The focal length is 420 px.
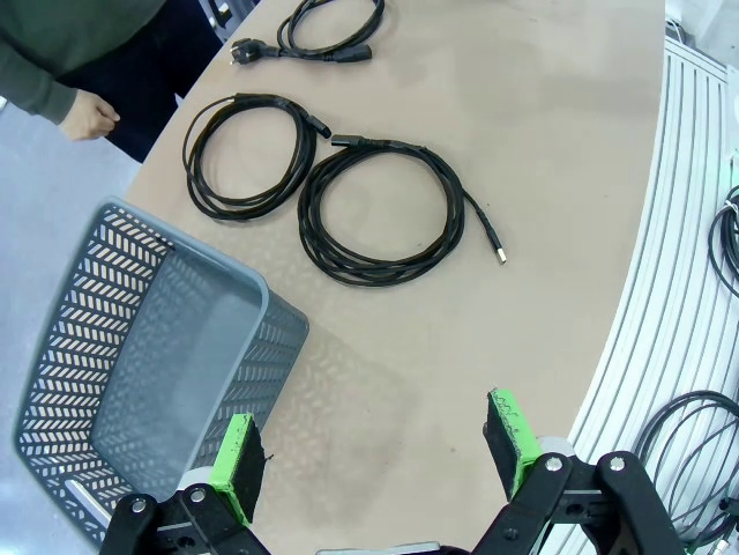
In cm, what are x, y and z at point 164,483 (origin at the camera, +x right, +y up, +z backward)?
(-22.7, -22.6, -40.7)

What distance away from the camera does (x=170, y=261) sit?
464 mm

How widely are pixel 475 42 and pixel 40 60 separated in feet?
2.12

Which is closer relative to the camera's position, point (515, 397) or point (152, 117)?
point (515, 397)

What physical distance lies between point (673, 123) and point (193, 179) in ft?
2.37

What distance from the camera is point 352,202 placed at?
1.400ft

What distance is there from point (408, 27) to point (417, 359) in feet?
1.39

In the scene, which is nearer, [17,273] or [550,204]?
[550,204]

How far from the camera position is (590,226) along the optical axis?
1.301ft

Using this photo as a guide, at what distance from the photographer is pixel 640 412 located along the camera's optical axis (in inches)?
18.54

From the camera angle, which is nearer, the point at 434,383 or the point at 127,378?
the point at 434,383

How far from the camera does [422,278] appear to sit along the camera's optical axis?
0.40 metres

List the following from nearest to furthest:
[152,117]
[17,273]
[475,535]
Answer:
[475,535] < [152,117] < [17,273]

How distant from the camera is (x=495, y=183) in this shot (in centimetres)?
41.7

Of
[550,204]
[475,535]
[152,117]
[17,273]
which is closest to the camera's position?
[475,535]

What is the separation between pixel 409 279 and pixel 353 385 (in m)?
0.11

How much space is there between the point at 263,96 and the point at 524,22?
1.214 feet

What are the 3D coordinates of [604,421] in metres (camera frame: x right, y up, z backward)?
(0.324, -0.181, -0.477)

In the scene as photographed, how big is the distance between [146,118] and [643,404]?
3.161ft

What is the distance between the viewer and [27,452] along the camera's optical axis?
12.99 inches

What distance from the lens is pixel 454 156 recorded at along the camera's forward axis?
0.43m

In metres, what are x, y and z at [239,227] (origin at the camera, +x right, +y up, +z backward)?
(-0.132, 0.064, -0.435)

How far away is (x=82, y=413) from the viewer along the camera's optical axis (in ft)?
1.35
